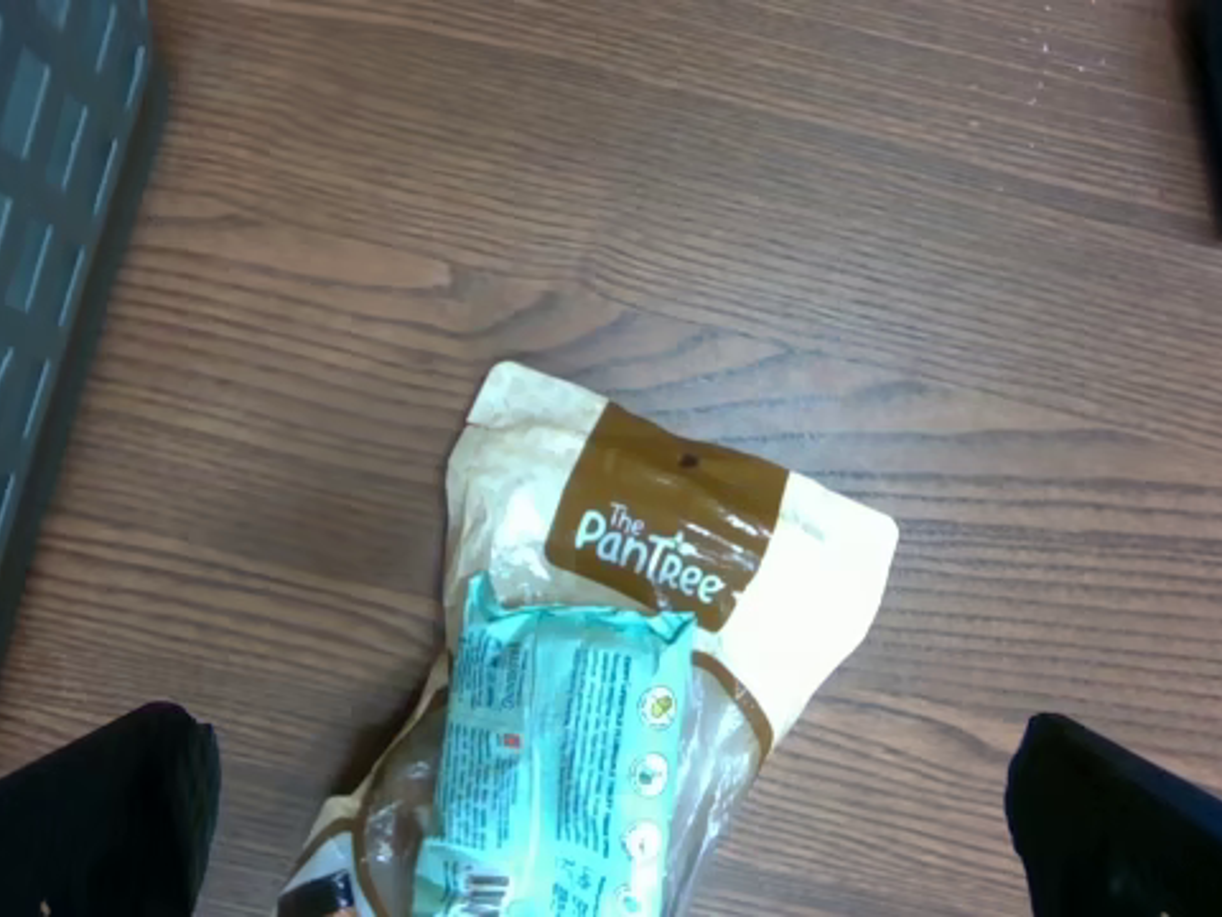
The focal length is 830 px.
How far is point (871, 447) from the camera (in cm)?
31.6
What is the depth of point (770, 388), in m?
0.315
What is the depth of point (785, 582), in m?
0.278
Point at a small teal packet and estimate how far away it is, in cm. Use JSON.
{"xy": [548, 841], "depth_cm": 25.0}
